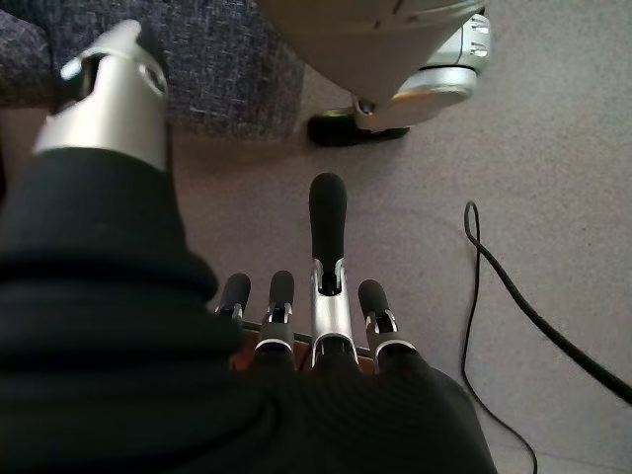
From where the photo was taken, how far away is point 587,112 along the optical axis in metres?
0.450

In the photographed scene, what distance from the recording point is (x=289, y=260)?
2.010ft

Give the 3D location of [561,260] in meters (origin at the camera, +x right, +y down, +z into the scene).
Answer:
(0.474, 0.035, 0.511)

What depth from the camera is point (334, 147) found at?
549 millimetres

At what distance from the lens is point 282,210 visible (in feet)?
1.947

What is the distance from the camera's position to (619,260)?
0.488 metres

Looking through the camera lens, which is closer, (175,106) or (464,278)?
(175,106)

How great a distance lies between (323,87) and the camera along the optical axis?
1.777ft

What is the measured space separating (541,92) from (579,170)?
0.460 ft

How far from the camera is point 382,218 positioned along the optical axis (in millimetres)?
556

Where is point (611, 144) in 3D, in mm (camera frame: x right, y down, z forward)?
(503, -150, 447)

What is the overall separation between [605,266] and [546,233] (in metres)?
0.116

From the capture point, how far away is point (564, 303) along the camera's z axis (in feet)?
1.734

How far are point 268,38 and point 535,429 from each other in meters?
0.839

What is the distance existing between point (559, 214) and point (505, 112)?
0.197 meters

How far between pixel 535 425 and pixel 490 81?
0.672 m

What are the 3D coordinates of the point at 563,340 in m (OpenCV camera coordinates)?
(0.513, 0.188, 0.548)

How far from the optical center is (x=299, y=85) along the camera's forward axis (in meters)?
0.305

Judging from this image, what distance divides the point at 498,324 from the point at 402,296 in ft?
0.601

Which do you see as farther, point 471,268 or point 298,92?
point 471,268
